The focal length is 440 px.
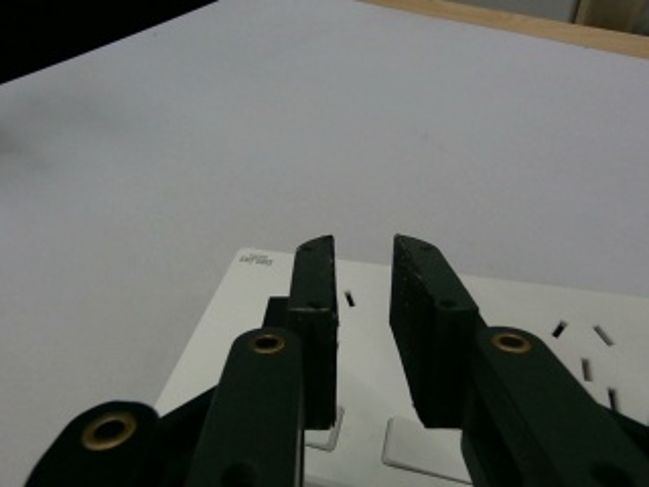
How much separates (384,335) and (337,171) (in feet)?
0.44

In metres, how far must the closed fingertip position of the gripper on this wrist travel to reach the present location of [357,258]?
0.10

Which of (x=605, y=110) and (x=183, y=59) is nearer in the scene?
(x=605, y=110)

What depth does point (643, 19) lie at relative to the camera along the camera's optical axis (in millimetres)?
1579

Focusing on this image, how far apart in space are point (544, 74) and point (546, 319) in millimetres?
241

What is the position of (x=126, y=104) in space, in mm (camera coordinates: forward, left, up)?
(359, 162, 114)

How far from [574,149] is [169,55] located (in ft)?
1.18

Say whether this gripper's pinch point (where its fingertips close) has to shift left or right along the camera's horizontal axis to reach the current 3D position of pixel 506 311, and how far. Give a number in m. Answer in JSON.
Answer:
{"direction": "right", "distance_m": 0.056}

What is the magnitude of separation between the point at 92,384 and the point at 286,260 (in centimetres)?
9.6

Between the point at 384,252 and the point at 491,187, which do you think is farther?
the point at 491,187

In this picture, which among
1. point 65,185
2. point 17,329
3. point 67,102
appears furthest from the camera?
point 67,102

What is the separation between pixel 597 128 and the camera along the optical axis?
0.876ft

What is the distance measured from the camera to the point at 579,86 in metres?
0.30

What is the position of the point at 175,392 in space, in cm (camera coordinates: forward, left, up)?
(14.9, 5.1, -5.1)

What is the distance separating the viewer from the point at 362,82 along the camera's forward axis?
1.121 ft

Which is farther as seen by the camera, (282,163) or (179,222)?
(282,163)

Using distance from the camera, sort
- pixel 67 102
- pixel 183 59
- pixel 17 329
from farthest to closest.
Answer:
pixel 183 59, pixel 67 102, pixel 17 329

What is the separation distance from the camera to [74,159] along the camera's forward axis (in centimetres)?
30.7

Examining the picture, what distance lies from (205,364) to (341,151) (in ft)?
0.55

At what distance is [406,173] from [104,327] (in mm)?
178

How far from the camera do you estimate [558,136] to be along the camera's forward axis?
26.6 cm

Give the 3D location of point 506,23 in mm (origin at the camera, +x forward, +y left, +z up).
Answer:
(418, -173, 210)

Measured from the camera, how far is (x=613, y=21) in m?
1.42

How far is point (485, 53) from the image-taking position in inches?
13.95

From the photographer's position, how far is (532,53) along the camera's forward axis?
345 mm

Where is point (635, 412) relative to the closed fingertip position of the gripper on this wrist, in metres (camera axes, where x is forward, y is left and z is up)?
(0.016, -0.082, -0.041)

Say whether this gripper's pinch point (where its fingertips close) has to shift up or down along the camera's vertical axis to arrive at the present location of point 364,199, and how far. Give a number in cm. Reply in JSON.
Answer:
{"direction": "up", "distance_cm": 3.3}
